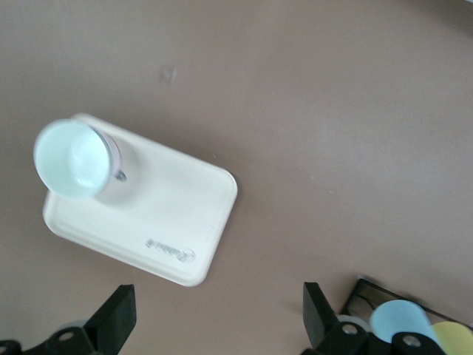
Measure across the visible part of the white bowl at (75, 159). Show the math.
Physical size: about 12.5 cm
Edges: (37, 138), (108, 181)
Size in the image = sqrt((108 - 37)^2 + (181 - 138)^2) = 83 px
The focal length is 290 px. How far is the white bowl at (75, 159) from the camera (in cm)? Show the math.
Distance = focal length * physical size / size in the image = 290 * 12.5 / 83 = 43.7 cm
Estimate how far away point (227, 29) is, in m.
0.445
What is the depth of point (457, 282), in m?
0.480
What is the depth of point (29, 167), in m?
0.508
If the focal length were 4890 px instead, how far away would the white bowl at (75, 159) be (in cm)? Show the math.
Distance = focal length * physical size / size in the image = 4890 * 12.5 / 83 = 736.4 cm
